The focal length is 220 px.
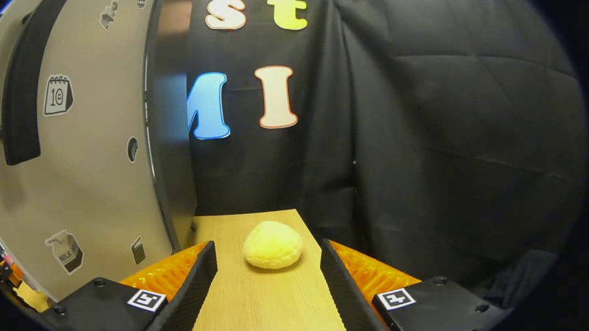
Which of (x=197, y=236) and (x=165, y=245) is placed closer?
(x=165, y=245)

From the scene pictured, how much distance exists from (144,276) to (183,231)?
0.41 meters

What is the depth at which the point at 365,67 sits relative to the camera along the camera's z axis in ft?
2.45

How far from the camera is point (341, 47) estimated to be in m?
0.80

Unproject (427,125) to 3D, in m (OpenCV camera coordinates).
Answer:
(0.457, -0.143, 0.606)

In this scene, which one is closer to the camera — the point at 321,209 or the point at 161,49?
the point at 161,49

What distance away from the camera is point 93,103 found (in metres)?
0.14

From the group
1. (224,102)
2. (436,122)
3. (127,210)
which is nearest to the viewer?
(127,210)

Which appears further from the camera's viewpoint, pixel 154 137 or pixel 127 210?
pixel 154 137

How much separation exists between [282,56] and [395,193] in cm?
75.5

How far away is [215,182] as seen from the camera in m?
0.77

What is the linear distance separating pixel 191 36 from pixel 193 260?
2.954 ft

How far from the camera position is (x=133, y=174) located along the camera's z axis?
0.813 feet

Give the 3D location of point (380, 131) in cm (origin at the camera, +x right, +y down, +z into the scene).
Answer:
(33.0, -13.9, 74.9)

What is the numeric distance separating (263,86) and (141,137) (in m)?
0.58

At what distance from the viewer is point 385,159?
750 mm

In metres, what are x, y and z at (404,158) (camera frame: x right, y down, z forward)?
(0.399, -0.026, 0.695)

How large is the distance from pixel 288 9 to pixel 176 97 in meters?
0.75

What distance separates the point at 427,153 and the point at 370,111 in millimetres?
286

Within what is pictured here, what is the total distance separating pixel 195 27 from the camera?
62.3cm

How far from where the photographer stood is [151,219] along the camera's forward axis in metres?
0.29

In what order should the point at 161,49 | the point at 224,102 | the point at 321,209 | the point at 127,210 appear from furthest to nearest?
the point at 321,209 > the point at 224,102 > the point at 161,49 > the point at 127,210

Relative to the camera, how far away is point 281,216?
792 millimetres
